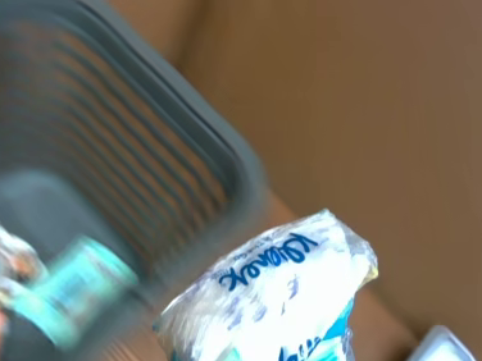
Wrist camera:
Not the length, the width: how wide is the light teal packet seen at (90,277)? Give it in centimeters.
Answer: 7.5 centimeters.
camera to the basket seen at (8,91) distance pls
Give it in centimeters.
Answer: 41.0 centimeters.
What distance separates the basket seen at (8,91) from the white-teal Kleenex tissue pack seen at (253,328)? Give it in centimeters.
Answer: 43.7 centimeters.
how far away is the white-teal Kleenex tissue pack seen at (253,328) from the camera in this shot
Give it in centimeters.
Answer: 7.2 centimeters.
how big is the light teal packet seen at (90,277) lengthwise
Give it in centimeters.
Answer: 12.0 centimeters.
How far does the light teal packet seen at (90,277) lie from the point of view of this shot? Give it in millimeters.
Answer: 491 millimeters.
